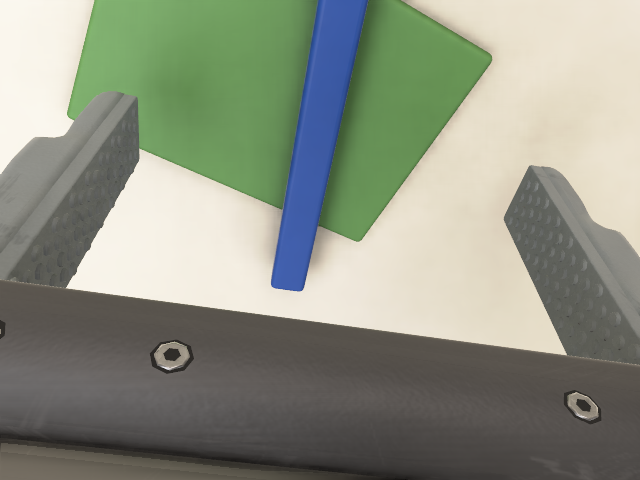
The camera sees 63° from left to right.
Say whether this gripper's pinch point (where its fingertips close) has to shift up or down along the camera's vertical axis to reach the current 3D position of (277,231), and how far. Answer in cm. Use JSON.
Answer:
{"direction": "down", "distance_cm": 1.9}

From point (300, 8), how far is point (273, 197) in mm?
64

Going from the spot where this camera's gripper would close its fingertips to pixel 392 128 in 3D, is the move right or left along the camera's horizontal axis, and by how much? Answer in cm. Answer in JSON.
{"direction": "right", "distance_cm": 1.9}

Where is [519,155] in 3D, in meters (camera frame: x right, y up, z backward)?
(0.068, 0.029, -0.179)

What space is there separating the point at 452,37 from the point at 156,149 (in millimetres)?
100

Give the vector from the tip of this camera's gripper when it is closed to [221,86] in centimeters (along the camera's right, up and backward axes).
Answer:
(-3.5, 2.5, -0.9)

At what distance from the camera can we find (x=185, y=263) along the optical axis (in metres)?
0.209

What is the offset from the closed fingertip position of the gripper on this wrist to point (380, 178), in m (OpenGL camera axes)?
(0.017, -0.001, -0.029)

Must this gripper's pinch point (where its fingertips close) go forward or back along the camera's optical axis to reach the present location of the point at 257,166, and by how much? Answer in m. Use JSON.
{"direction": "forward", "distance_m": 0.026}

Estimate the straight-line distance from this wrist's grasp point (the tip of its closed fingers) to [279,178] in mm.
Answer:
35

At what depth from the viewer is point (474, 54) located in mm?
154

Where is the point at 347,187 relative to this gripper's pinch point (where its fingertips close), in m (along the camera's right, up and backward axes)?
(0.005, -0.004, -0.031)

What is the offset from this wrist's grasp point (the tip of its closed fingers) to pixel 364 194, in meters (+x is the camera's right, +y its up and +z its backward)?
(0.011, -0.007, -0.033)

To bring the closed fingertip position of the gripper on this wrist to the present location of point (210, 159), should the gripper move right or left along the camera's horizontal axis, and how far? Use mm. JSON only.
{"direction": "left", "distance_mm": 41}

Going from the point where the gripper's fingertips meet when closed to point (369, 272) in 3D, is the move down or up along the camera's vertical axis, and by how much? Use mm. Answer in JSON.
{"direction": "down", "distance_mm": 36}

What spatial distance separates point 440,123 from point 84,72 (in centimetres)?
11.1

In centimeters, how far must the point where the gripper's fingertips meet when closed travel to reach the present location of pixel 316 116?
1.6

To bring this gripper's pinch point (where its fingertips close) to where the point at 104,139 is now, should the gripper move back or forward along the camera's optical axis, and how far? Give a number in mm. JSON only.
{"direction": "back", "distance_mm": 32}

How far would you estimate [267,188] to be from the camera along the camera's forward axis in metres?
0.183

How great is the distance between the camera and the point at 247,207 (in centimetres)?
19.3
